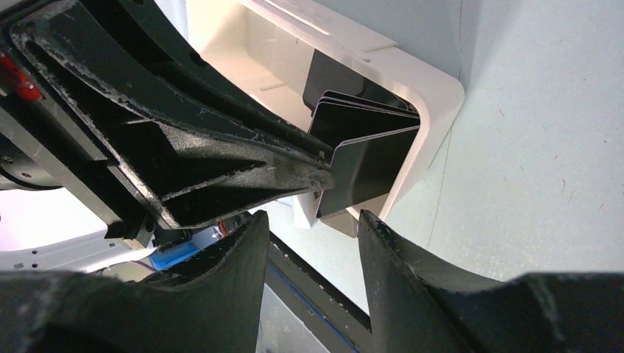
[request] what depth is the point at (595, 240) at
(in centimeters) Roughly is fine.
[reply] ~17 cm
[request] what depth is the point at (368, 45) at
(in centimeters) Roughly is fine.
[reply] ~20 cm
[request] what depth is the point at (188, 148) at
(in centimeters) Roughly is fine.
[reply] ~13 cm
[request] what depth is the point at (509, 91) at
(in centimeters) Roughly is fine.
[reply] ~17 cm
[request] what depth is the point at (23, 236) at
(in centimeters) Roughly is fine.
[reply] ~70 cm
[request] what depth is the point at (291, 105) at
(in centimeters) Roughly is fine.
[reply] ~31 cm
